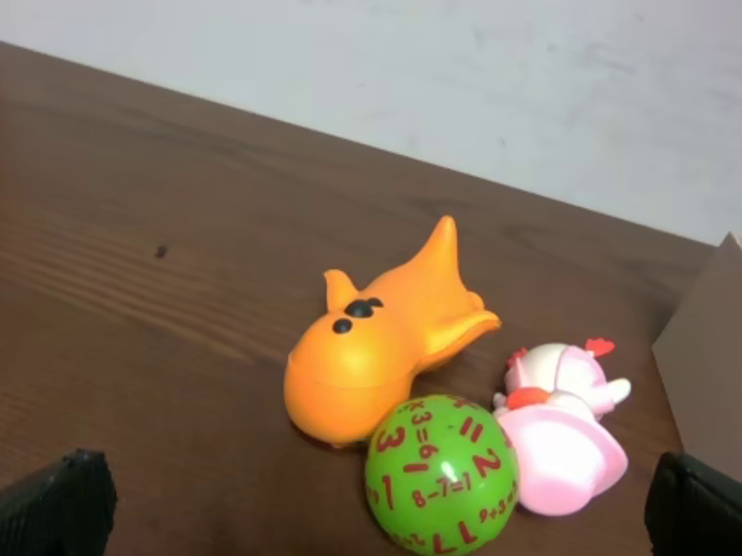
If you compare the pink toy and the green ball, the one nearest the gripper jaws is the green ball.
With the gripper as reference, the fish sits to the right.
The approach-axis offset between the TCP and the fish is 16 cm.
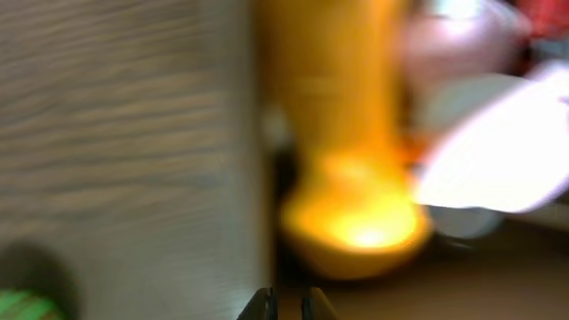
With the gripper as reference, the orange toy sits to the right.
The approach-axis offset between the TCP and the orange toy is 5 cm.
